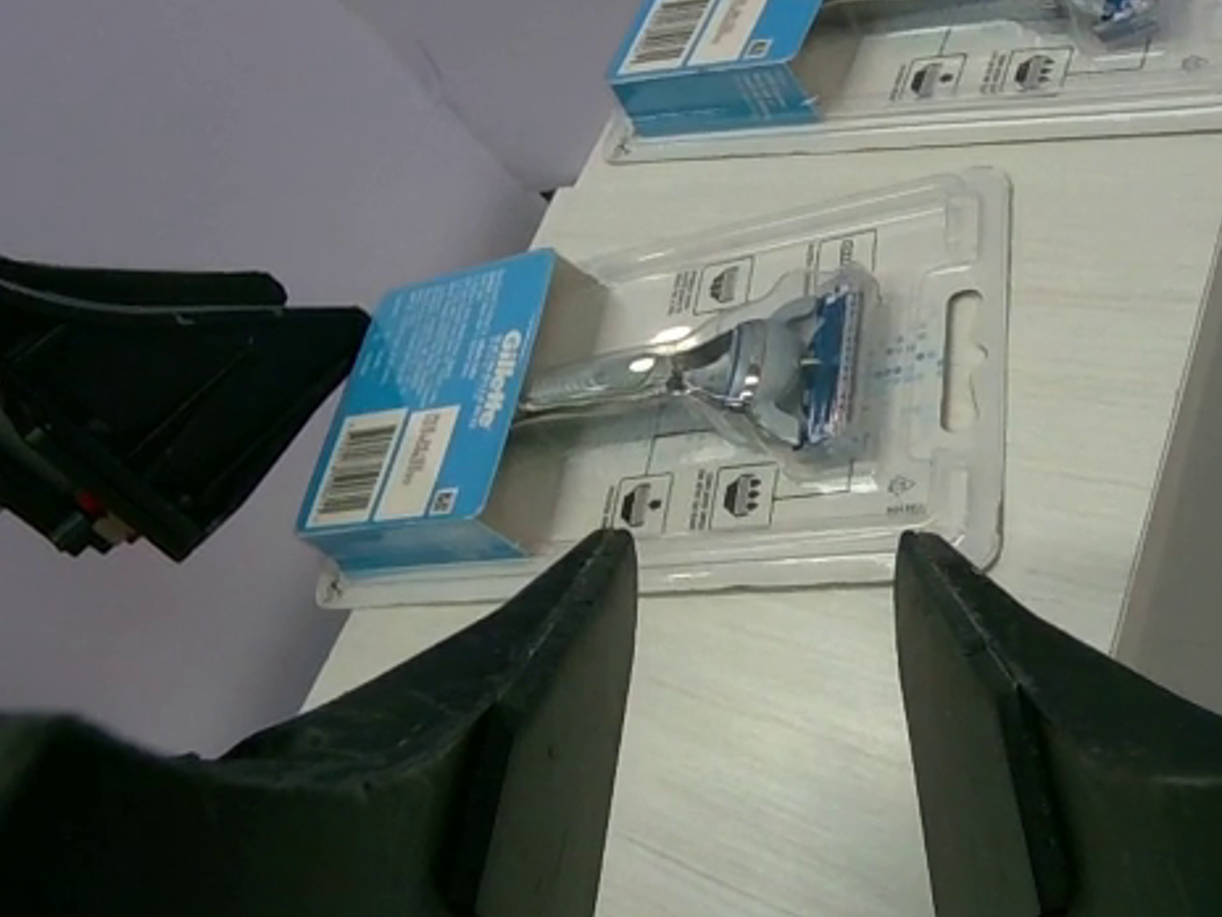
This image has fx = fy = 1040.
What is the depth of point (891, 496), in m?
0.21
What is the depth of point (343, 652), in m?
0.27
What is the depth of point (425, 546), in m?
0.26
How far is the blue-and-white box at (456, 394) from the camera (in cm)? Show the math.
Real size ≈ 8.5 cm
Endpoints: (408, 565), (494, 264)
Apparent size = √((494 − 408)² + (565 − 264)²) = 313 px
Distance = focal length × real size / apparent size = 1040 × 8.5 / 313 = 28.2 cm
